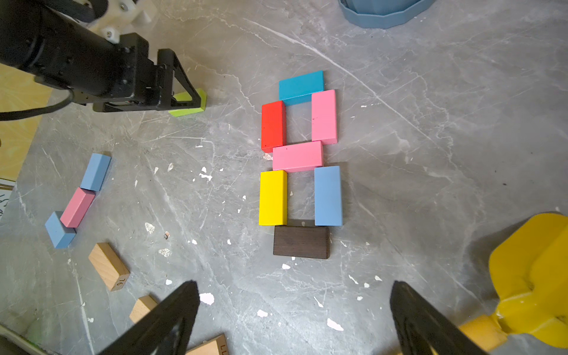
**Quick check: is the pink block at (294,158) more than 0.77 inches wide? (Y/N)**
Y

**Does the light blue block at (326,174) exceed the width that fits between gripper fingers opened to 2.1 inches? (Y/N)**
N

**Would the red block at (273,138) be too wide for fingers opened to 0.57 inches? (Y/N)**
Y

